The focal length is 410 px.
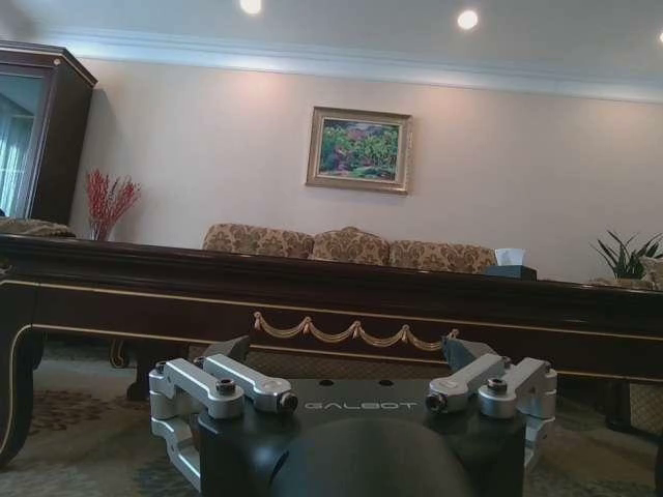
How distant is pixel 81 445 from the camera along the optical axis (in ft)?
3.426

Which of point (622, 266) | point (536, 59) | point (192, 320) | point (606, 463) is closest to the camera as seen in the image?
point (192, 320)

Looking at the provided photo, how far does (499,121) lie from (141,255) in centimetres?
313.8

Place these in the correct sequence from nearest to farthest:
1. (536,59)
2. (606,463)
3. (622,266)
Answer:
1. (606,463)
2. (622,266)
3. (536,59)

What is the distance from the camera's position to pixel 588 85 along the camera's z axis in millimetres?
3287

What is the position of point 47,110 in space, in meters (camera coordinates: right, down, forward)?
(-1.941, -0.977, 2.778)

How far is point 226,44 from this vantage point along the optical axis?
327.9cm

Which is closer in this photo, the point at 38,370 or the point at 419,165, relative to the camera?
the point at 38,370

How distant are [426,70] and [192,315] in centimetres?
309.1

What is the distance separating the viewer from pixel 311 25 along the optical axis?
3.038 meters

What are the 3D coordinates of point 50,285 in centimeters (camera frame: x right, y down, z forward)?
(-62.0, 7.7, 89.8)

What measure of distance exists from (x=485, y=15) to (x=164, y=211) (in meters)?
2.718

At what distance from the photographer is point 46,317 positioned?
0.892m

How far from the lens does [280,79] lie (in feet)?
10.769

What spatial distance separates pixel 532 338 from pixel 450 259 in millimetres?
1876

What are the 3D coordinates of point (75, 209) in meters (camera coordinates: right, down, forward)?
(-1.944, -0.320, 3.098)

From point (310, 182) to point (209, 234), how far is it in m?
0.868

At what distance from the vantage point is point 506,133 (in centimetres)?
322.0

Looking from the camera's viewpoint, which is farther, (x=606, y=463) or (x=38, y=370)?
(x=38, y=370)

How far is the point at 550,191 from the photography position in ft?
10.314

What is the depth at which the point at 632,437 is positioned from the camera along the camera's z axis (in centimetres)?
163.9

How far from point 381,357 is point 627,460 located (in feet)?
3.578

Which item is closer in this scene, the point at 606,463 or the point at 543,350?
the point at 543,350
